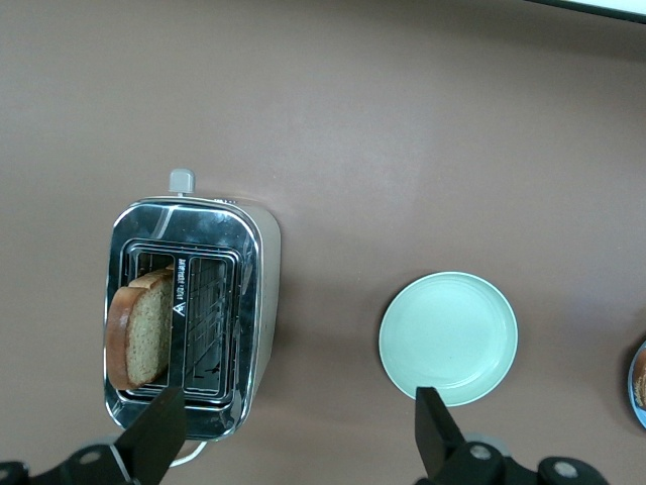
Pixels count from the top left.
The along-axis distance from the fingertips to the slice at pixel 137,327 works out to 19.0 cm.
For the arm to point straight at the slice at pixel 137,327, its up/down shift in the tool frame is 2.9 cm down.
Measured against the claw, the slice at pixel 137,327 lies left.
